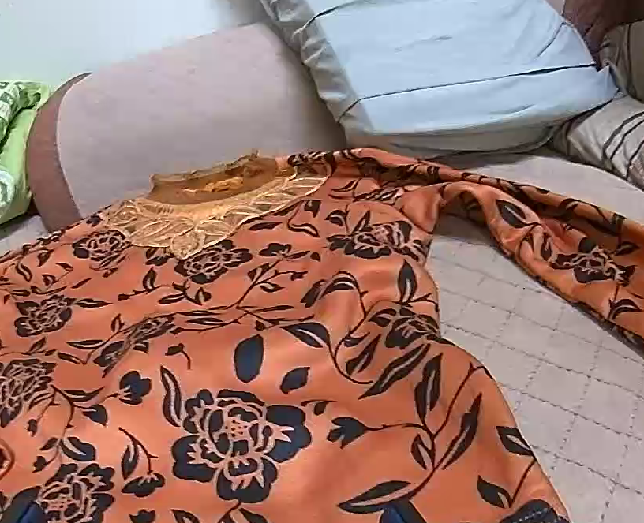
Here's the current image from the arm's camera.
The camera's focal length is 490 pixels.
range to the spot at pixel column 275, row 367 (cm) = 28.9
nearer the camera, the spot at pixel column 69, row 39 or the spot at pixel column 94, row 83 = spot at pixel column 94, row 83
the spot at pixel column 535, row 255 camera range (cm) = 36.8
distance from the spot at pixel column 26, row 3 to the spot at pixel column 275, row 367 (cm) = 103.7
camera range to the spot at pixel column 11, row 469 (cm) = 23.9
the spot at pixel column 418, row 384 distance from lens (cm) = 26.9
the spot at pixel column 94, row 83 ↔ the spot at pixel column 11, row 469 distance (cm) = 67.0
